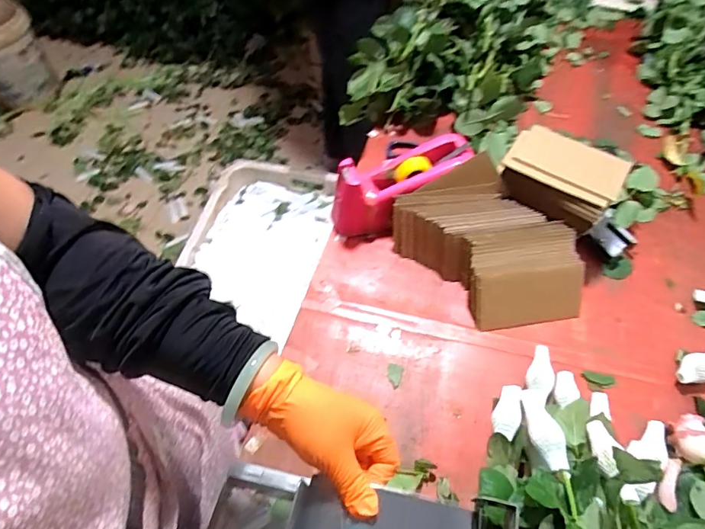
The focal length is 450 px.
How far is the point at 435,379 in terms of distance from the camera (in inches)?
21.83

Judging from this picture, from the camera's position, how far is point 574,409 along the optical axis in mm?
475

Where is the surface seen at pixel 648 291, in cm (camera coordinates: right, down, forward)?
(40.6, 3.8, 60.4)

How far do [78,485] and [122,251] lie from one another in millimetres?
163

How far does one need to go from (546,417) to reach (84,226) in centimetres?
45.4

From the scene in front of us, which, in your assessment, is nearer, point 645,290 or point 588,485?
point 588,485

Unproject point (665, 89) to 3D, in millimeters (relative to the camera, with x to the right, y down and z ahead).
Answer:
(569, -316, 798)

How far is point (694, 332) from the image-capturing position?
574mm

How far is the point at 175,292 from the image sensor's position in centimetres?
34.8

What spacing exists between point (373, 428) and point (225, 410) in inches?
4.57

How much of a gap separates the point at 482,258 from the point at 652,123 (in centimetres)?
48.6

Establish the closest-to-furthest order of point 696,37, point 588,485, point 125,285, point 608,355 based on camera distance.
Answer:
point 125,285 < point 588,485 < point 608,355 < point 696,37

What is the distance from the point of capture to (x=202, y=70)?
6.741ft

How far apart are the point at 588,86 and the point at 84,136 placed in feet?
6.058

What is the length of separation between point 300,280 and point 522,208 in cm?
72.4

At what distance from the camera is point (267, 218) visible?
1.242 m

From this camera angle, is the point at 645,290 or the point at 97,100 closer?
the point at 645,290

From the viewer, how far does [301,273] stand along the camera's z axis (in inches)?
47.75

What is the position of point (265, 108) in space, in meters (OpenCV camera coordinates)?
(-0.365, -0.663, 1.959)

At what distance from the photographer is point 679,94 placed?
0.775m

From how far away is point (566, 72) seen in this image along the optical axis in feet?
2.881

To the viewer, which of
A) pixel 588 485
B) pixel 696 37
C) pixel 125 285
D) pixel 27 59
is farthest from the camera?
pixel 27 59

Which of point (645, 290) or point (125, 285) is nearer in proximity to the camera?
point (125, 285)
